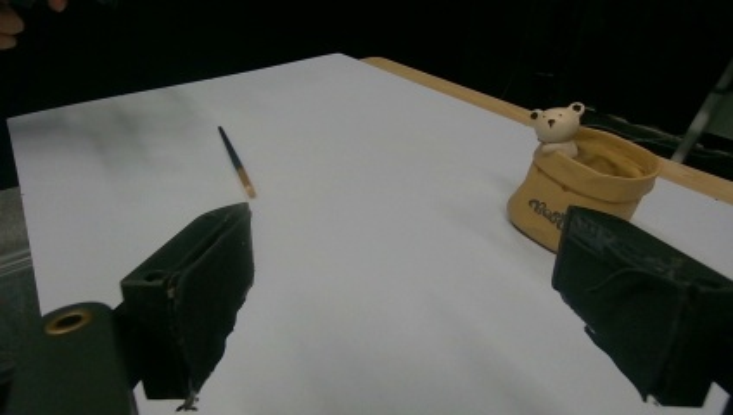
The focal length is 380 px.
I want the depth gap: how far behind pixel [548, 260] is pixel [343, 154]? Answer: roughly 12.2 centimeters
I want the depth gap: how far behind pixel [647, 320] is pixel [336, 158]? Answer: roughly 33.5 centimeters
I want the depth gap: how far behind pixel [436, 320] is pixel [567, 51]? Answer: roughly 129.3 centimeters
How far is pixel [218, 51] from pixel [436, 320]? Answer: roughly 97.1 centimeters
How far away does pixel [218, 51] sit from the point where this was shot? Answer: roughly 97.0 centimeters
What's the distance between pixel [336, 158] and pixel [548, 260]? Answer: roughly 22.6 centimeters
